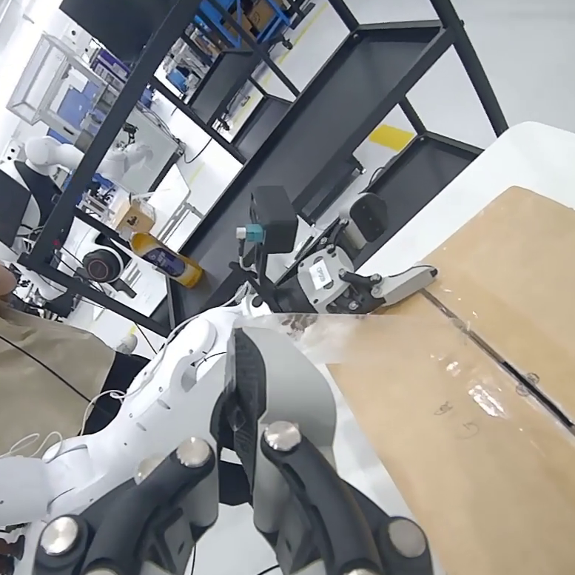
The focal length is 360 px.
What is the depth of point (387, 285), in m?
0.33
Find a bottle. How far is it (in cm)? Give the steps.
Location: (172, 264)
Endpoints: (131, 239), (199, 280)
Size in the image = √((199 - 131)² + (280 - 239)²) = 79 px
Physical size ≈ 17.9 cm
Distance = focal length · physical size / size in the image = 360 · 17.9 / 79 = 81.6 cm
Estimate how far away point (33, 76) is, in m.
3.56
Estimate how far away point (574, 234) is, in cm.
26.1
